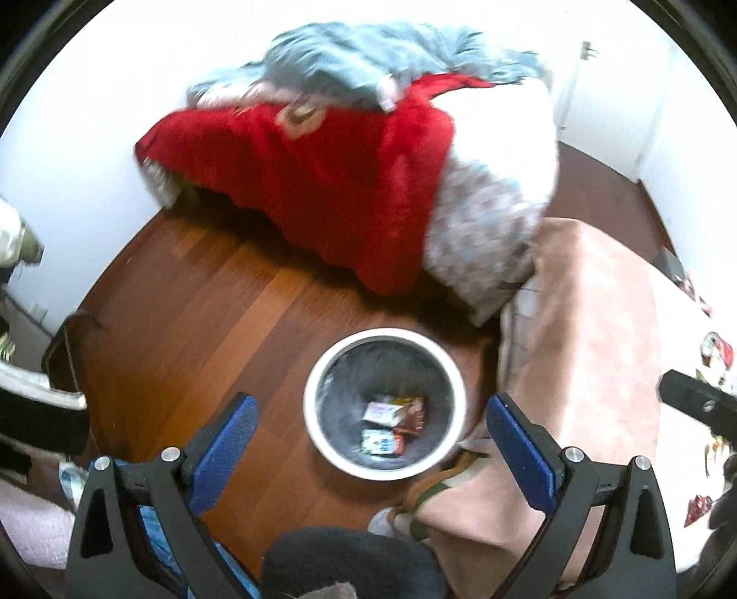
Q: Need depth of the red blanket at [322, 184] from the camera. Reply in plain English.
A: The red blanket at [322, 184] sits 23.2 inches from the camera.
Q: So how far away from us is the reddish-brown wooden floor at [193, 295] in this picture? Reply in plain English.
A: The distance from the camera to the reddish-brown wooden floor at [193, 295] is 33.8 inches.
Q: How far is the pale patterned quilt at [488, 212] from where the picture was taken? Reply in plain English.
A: Relative to the camera, the pale patterned quilt at [488, 212] sits at a depth of 18.2 inches.
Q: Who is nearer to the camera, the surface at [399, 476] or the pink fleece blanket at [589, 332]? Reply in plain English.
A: Looking at the surface at [399, 476] and the pink fleece blanket at [589, 332], the camera sits closer to the pink fleece blanket at [589, 332].
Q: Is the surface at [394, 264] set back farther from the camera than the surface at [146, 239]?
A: no
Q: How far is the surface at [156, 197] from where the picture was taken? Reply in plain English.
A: The depth at the surface at [156, 197] is 40.2 inches.
